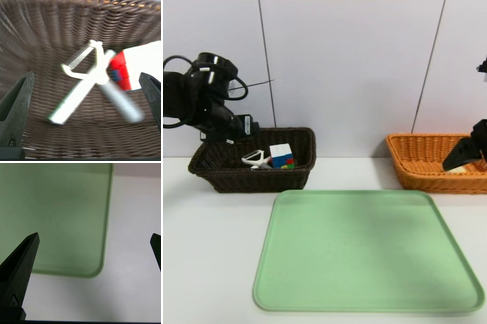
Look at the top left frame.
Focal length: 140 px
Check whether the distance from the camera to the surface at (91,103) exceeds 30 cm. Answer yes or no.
no
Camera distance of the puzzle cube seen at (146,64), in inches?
8 in
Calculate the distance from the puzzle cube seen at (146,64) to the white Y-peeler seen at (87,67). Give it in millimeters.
96 mm
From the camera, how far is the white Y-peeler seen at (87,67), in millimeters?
254 mm
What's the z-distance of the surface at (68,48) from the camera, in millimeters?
254 mm
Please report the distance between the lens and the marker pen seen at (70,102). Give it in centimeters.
22 cm
